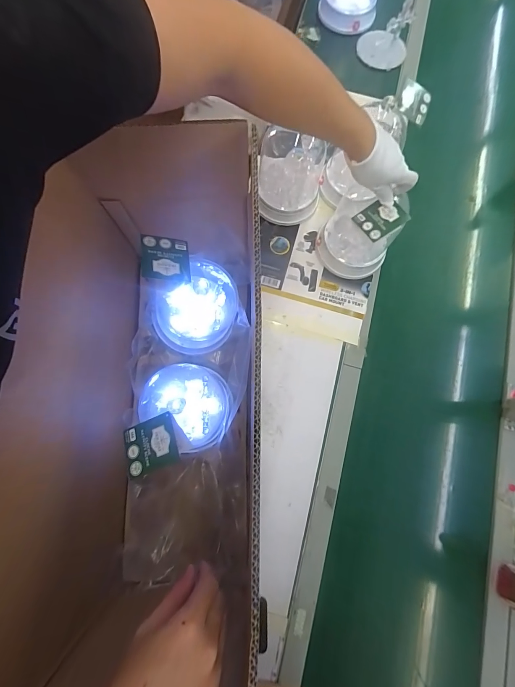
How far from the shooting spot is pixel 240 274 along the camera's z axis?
1.903ft

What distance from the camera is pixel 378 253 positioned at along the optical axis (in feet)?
2.17

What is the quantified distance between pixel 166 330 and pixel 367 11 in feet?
3.42

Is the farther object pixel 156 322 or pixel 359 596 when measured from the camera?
pixel 359 596

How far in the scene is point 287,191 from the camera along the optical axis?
0.69 metres

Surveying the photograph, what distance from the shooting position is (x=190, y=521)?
556mm

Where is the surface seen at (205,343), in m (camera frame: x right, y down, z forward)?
(-0.096, 0.000, 0.579)

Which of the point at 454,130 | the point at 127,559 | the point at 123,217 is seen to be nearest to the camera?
the point at 123,217

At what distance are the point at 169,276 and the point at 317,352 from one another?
0.36 metres

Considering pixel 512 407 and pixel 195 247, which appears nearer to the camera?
pixel 195 247

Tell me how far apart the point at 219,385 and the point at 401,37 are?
1.00 meters

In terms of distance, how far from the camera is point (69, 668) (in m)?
0.34

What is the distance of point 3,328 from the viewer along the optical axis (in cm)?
22.9

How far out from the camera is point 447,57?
1.31 meters

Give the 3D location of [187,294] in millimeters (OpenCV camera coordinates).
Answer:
(-125, -88, 566)

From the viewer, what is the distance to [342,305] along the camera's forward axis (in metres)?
0.68

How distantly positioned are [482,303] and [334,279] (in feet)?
3.51

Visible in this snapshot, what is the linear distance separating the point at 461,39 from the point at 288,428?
1839 millimetres

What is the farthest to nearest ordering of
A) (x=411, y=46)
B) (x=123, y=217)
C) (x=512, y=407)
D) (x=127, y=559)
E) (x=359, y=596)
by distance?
1. (x=411, y=46)
2. (x=359, y=596)
3. (x=512, y=407)
4. (x=127, y=559)
5. (x=123, y=217)

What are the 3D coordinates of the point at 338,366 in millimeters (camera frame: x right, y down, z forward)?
(170, 48, 657)

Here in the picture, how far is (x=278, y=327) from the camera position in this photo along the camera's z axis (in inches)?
26.24

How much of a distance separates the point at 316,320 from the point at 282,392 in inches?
6.75
